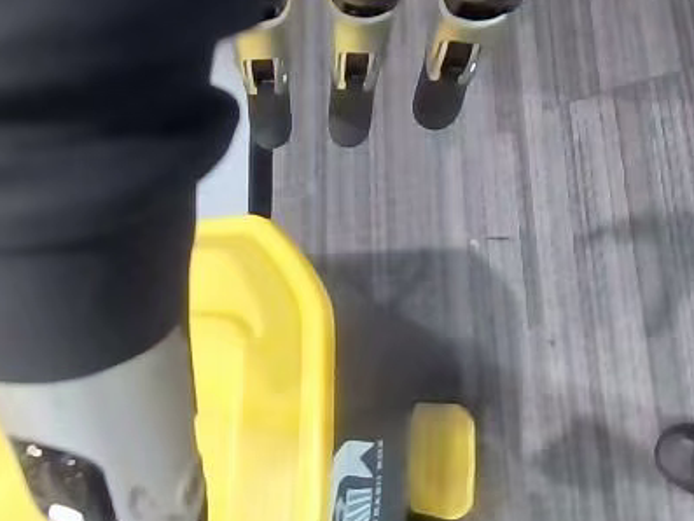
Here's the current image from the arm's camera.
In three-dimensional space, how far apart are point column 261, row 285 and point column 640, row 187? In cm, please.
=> 50 centimetres
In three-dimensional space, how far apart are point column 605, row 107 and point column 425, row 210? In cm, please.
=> 23 centimetres
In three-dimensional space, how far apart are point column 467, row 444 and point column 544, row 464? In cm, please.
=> 8 centimetres
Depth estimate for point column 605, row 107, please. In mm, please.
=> The depth is 664 millimetres.
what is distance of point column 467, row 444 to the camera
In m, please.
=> It's 0.60 metres away.
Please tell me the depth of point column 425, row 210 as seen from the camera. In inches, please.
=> I'd estimate 29 inches.
